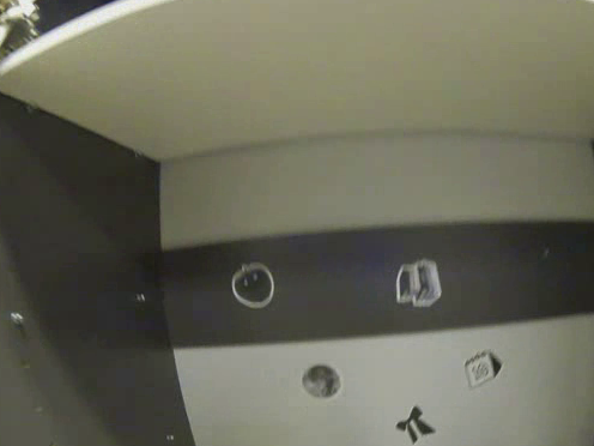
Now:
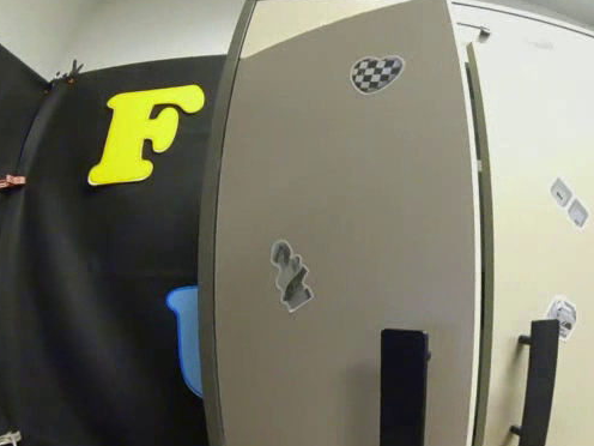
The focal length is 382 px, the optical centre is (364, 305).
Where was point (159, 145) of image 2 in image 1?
hidden
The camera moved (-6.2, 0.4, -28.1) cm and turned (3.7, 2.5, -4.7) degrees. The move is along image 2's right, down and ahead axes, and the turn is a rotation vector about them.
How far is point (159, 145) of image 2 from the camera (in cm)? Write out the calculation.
In image 1: hidden, so can't triangulate
Depth by eye ~ 79.9 cm
